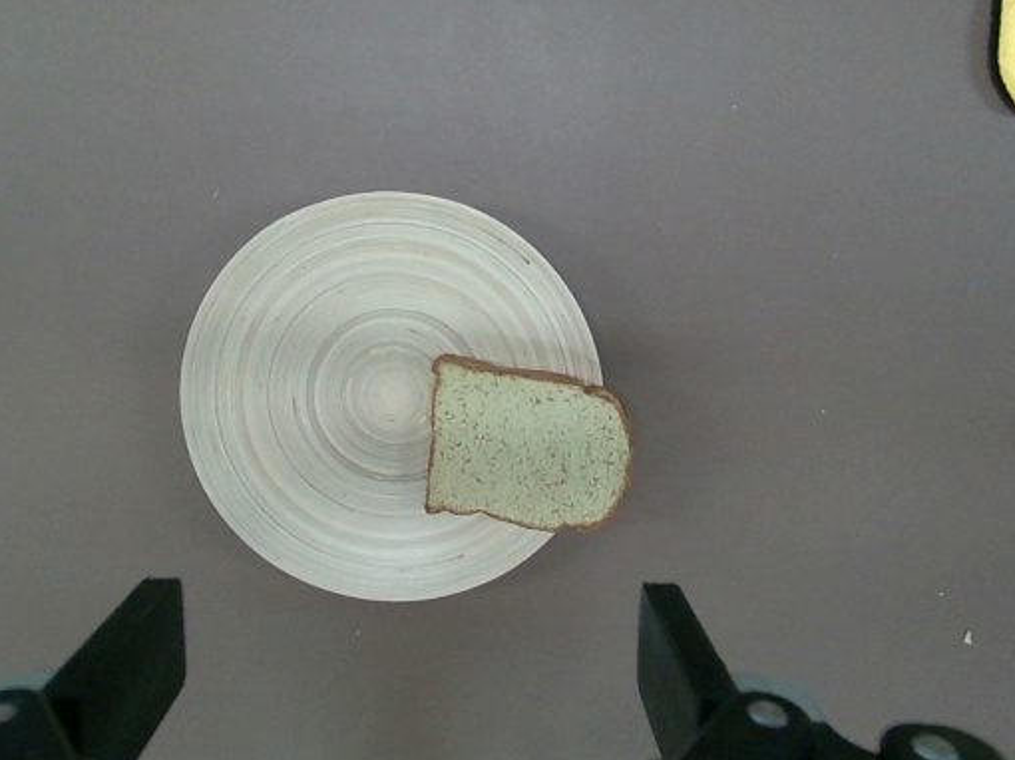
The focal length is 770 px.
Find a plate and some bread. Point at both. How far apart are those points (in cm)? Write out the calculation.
Plate: at (323, 327), depth ≈ 55.7 cm
Bread: at (530, 446), depth ≈ 53.2 cm
Offset in the image plane ≈ 16.8 cm
Depth offset = 55.7 − 53.2 = 2.5 cm
Total distance = √(offset in the image plane² + depth offset²) = √(16.8² + 2.5²) = 17.0 cm
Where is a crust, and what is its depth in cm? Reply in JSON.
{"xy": [446, 359], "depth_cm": 54.9}
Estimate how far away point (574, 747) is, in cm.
62.8
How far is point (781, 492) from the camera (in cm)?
58.6
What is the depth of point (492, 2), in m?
0.530
